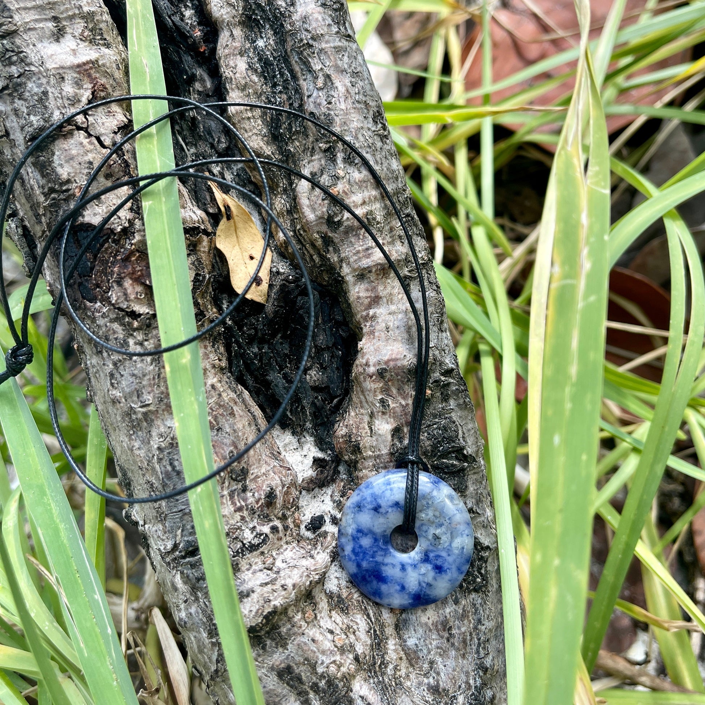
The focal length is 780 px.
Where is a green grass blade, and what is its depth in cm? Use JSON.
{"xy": [94, 498], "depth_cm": 19.3}
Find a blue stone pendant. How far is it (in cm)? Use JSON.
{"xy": [394, 564], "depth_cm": 16.9}
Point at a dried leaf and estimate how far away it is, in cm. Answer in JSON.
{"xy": [242, 247], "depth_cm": 17.8}
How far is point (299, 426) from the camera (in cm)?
18.1
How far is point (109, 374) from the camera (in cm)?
16.6
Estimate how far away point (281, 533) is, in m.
0.17
